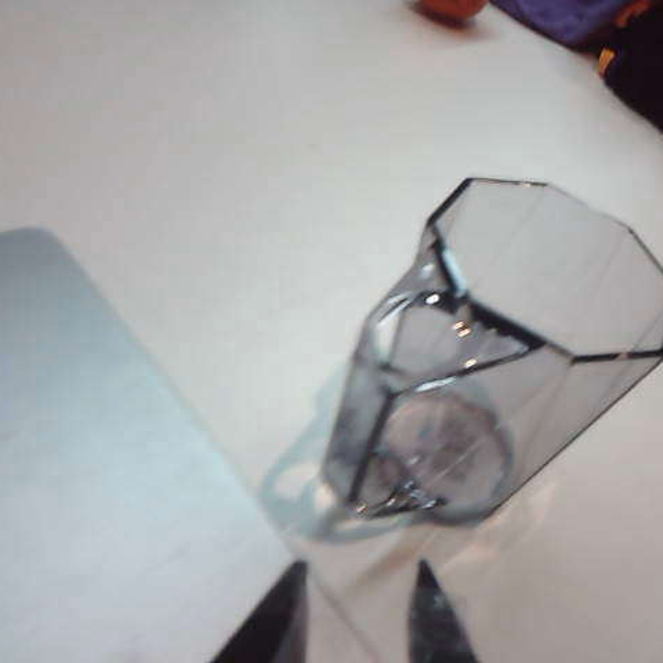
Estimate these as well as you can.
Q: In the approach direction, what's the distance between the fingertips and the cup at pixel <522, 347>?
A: 0.073 m
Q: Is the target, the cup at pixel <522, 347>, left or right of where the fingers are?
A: right
